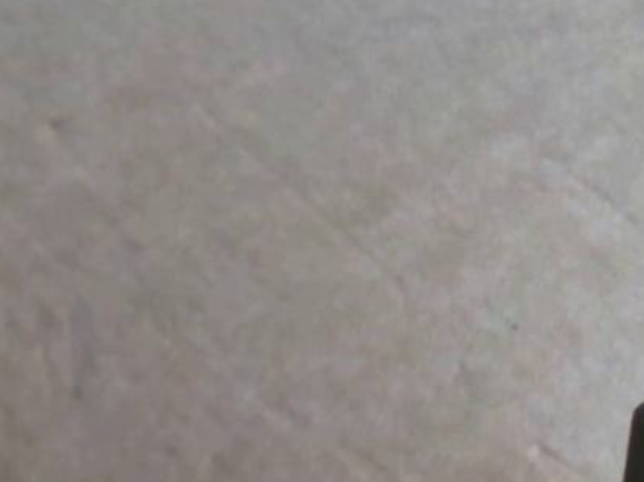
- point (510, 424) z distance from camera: 5.0 in.
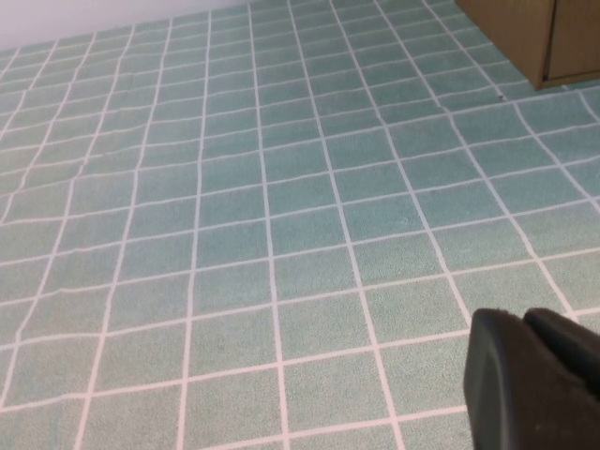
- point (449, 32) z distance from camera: 21.2 in.
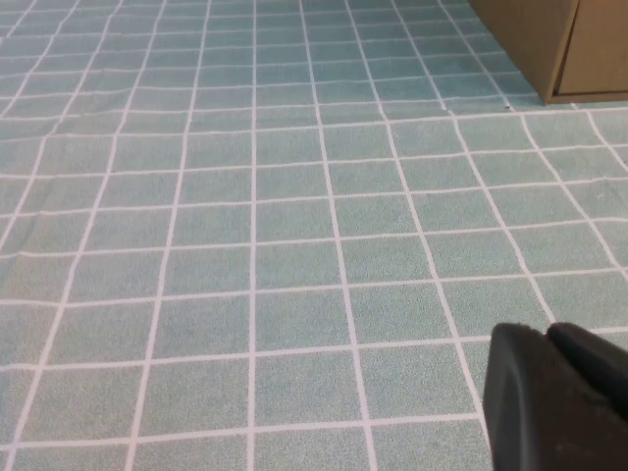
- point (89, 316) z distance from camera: 11.5 in.
